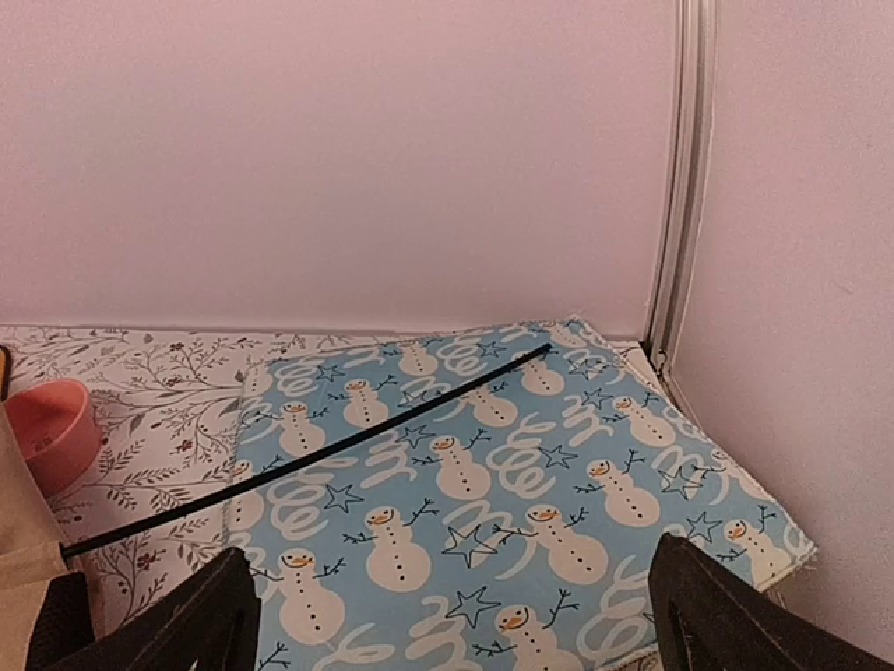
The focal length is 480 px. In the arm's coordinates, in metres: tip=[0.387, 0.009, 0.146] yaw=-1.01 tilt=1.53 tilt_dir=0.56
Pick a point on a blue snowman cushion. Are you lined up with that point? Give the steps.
Blue snowman cushion: at (503, 489)
Spot straight below the gripper: below the image
Error right in the image ≈ 0.031 m
Error up in the image ≈ 0.151 m
Image right, in the arm's axes = (cos(yaw), sin(yaw)) = (cos(-1.01), sin(-1.01)) = (0.532, -0.847)
Image up, in the arm's axes = (-sin(yaw), cos(yaw)) = (0.847, 0.532)
Move = error right × image right + error up × image up = 0.031 × (0.532, -0.847) + 0.151 × (0.847, 0.532) = (0.144, 0.054) m
New position = tip + move = (0.387, 0.009) + (0.144, 0.054) = (0.531, 0.063) m
Distance to move = √(0.144² + 0.054²) = 0.154 m
Lined up (within 0.02 m)? 0.154 ≥ 0.02, so no
